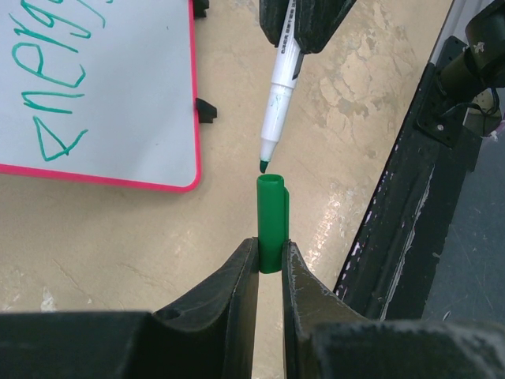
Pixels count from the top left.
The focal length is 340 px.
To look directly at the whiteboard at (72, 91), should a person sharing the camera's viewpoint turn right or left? left
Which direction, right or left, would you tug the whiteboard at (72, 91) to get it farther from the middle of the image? left
